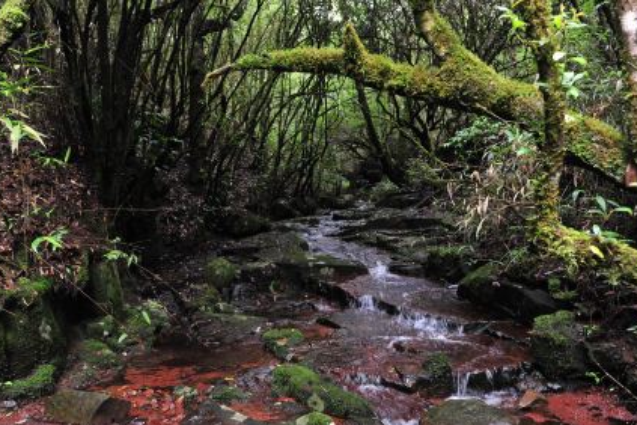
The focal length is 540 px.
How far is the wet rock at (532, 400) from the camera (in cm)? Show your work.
Edge pixels: (516, 406), (543, 394)
Actual size ≈ 33.8 cm
Size in pixels = √((543 - 516)² + (406 - 394)²) = 30 px
Depth = focal length · actual size / size in pixels = 540 · 33.8 / 30 = 608.4 cm
